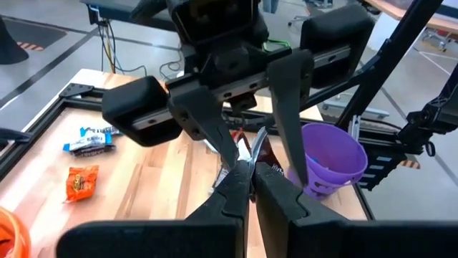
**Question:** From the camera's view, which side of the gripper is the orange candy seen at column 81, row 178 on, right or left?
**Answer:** Left

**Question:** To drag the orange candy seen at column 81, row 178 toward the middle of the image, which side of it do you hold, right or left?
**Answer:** Right

